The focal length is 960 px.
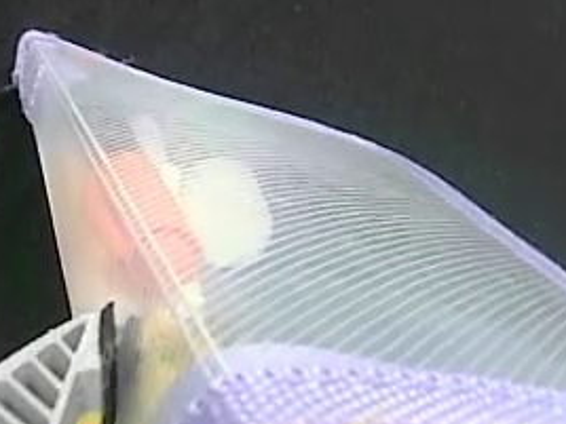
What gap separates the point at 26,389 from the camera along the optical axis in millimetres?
125

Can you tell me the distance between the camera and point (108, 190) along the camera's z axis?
0.593 feet

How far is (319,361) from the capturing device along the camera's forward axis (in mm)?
116

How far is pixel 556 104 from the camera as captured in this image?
407mm

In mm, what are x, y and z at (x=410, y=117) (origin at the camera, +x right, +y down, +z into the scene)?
(48, -36, 366)

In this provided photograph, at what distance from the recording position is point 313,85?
34.7 cm

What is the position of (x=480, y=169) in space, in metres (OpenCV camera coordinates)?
(0.076, -0.016, 0.377)

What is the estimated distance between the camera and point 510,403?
118mm

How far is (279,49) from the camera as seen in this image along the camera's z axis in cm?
34.3

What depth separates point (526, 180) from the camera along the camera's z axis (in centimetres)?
38.8

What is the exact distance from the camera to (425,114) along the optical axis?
1.213 feet
